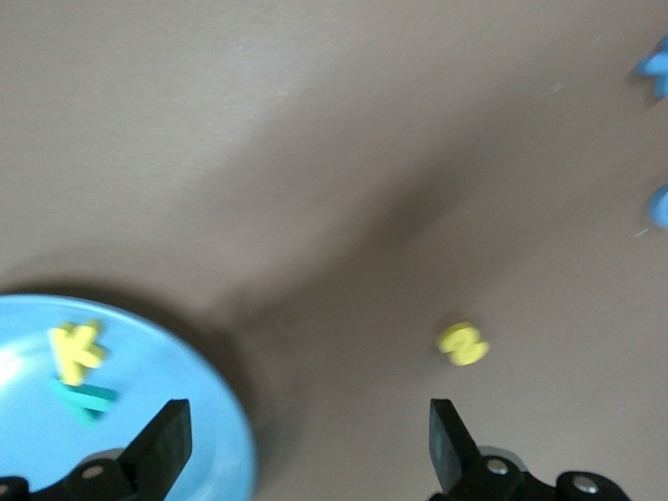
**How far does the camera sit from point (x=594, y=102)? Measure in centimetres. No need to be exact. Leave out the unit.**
21

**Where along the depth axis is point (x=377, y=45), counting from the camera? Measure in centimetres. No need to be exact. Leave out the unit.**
19

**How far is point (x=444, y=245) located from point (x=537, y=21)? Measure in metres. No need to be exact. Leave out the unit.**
0.12

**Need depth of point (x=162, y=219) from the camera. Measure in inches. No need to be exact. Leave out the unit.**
8

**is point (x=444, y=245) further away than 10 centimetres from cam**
yes

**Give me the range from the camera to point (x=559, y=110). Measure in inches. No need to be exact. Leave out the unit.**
8

